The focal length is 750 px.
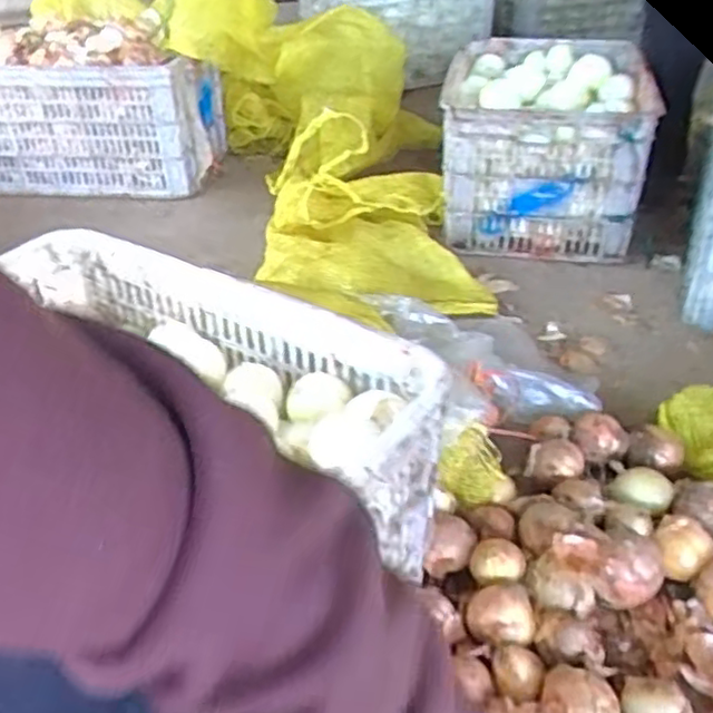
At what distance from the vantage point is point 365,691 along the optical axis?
0.710 ft

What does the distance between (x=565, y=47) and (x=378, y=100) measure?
422mm

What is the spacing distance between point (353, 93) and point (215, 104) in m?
0.310

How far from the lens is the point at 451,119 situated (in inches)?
48.85

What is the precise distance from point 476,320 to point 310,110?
2.303ft

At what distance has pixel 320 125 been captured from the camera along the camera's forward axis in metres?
1.443

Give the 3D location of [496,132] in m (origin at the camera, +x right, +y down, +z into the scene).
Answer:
(0.222, -0.356, 1.196)

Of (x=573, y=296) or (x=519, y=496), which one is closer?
(x=519, y=496)

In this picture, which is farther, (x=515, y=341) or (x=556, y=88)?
(x=556, y=88)

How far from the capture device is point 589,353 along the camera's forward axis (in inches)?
42.91

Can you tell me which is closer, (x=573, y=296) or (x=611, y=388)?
(x=611, y=388)

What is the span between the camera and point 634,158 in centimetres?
114.4

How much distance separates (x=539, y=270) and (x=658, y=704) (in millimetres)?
762

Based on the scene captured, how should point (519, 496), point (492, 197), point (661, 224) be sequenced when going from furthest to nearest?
point (661, 224) > point (492, 197) > point (519, 496)

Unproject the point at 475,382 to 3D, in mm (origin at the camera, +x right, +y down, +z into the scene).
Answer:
(136, 30, 864)

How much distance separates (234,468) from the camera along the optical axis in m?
0.225

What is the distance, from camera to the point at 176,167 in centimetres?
158.3

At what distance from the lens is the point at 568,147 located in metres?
1.172

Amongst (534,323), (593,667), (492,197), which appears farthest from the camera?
(492,197)

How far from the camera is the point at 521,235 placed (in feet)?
4.243

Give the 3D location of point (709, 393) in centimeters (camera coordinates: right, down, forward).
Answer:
(42.7, 4.5, 91.3)

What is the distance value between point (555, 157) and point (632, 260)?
227 mm

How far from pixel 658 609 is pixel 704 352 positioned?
0.429 metres
